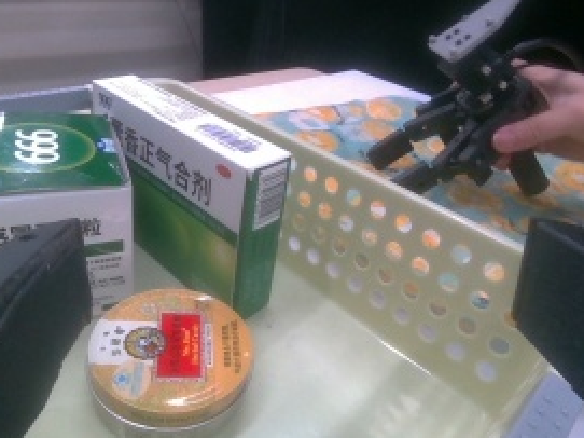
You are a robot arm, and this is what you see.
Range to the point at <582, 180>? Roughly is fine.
~19 inches
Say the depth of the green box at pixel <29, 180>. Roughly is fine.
~8 inches
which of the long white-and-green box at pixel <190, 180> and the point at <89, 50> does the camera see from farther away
The point at <89, 50>
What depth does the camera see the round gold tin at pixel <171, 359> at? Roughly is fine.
~8 inches
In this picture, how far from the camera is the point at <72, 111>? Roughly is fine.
~11 inches
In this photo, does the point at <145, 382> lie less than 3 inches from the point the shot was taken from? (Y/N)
N
